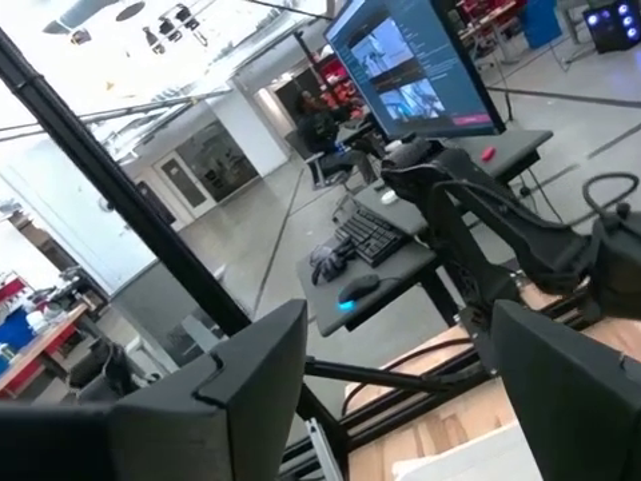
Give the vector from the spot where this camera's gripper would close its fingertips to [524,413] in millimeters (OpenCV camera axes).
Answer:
(21, 17, -23)

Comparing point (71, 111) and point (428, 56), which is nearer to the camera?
point (71, 111)

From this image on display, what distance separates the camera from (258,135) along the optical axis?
17.656 ft

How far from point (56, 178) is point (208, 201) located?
1840 mm

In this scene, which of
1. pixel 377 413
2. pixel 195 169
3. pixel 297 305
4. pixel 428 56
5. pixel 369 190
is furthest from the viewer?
pixel 195 169

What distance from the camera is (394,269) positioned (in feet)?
3.717

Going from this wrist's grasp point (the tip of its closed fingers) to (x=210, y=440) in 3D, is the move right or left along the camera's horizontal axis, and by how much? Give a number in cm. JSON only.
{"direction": "left", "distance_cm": 3.4}

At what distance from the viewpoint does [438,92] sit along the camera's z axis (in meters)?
1.018

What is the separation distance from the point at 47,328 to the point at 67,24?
2.333 metres

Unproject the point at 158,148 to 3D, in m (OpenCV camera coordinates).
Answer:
(-1.882, -1.069, 5.240)

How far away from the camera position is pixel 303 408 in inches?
29.77

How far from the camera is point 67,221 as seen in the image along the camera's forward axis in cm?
384.2

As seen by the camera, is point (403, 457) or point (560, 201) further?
point (560, 201)

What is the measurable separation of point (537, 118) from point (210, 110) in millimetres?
3624

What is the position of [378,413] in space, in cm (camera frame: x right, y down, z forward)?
(11.1, 32.8, 81.0)

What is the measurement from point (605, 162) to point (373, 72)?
7.406 ft

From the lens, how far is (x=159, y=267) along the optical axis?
8.098 feet

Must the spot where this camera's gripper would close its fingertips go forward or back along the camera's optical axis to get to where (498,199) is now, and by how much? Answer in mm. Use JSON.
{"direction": "forward", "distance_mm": 413}

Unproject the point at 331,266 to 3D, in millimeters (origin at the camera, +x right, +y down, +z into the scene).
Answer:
(38, 80, 1325)

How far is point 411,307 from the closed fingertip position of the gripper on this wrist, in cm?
263.3

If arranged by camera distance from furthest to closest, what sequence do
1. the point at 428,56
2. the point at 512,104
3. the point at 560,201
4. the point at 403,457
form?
1. the point at 512,104
2. the point at 560,201
3. the point at 428,56
4. the point at 403,457

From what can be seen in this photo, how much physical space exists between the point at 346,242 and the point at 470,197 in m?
0.881

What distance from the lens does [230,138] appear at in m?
5.339

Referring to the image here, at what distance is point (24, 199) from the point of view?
3.717 meters

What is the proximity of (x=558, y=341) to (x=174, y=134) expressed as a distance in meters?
5.592

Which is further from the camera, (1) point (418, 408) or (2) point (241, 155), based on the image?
(2) point (241, 155)

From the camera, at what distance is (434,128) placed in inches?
46.53
